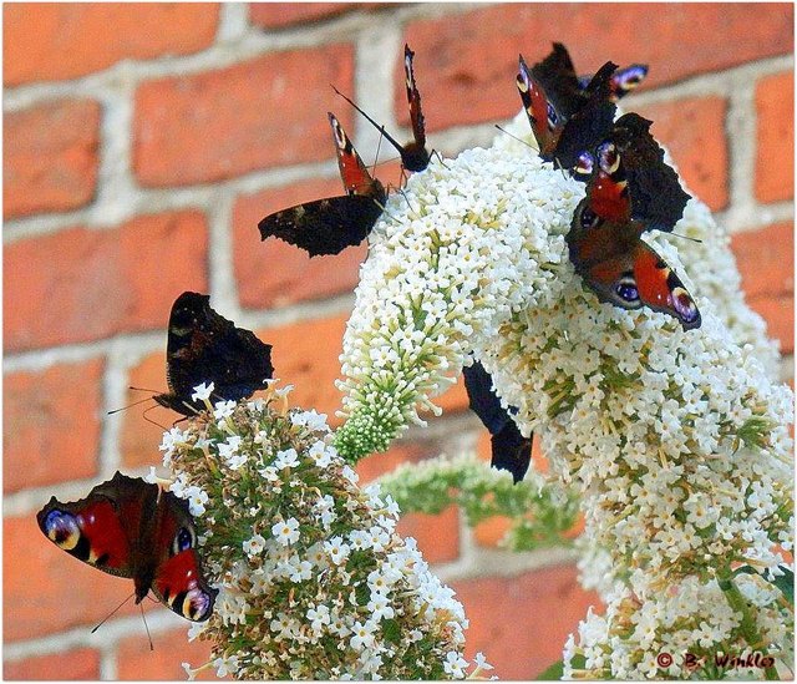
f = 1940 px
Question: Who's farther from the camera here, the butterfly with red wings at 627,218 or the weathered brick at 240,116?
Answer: weathered brick

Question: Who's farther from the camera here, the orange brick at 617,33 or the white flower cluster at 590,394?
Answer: orange brick

